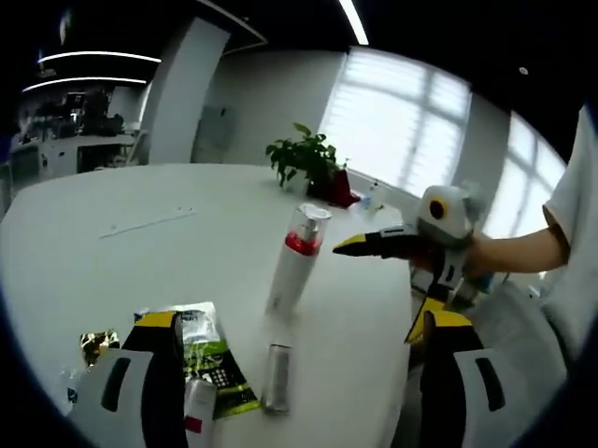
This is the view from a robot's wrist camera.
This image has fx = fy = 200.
Estimate the distance between the camera and the spot at (404,93). Reply in plain English.
That's 1841mm.
What's the extra depth of the potted plant at (308,162) beyond the tall white pump bottle at (293,266)? Reply in plain English.
Looks like 670mm.
In this picture, how far from the camera is the spot at (274,223)? Reply in plain English.
Roughly 583mm from the viewpoint.
